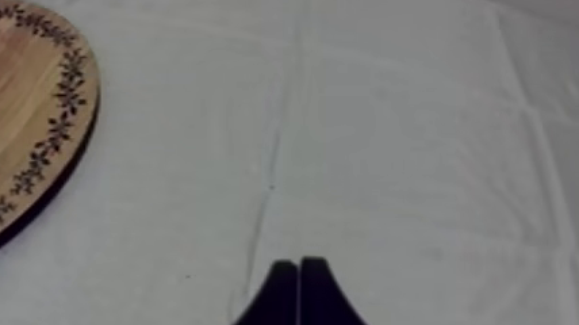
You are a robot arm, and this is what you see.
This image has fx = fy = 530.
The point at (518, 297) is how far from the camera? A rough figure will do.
About 32 cm
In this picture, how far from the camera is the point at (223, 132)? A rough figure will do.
About 37 cm
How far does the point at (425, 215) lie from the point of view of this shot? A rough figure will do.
About 35 cm
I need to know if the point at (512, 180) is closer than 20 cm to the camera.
Nope
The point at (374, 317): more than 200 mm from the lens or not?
Yep
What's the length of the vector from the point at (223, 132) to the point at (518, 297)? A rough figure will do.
About 23 cm
